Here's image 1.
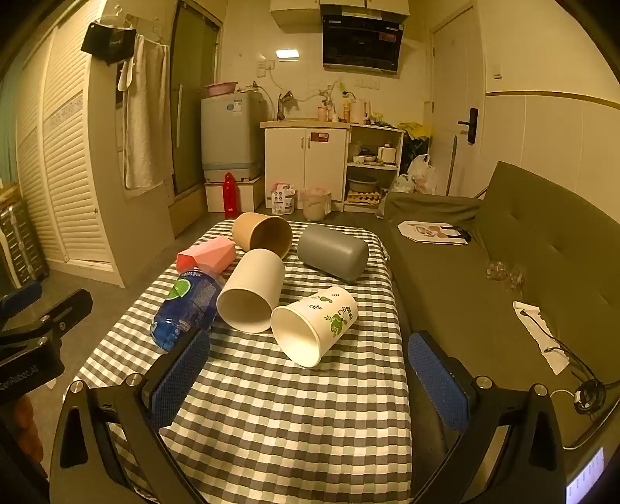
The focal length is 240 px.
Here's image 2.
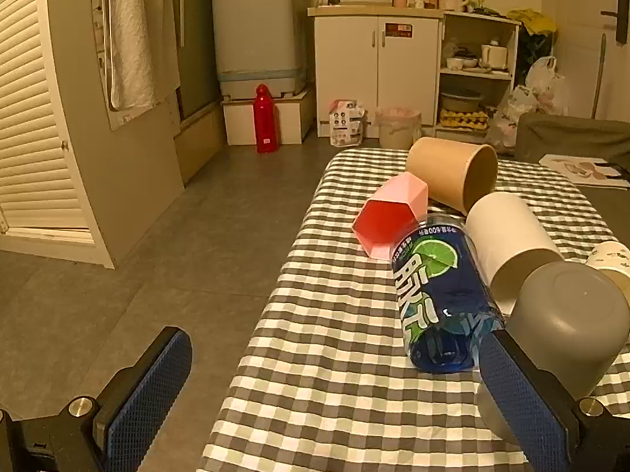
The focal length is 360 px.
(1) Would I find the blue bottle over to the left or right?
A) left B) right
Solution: B)
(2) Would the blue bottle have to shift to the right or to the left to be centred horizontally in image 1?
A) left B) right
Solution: B)
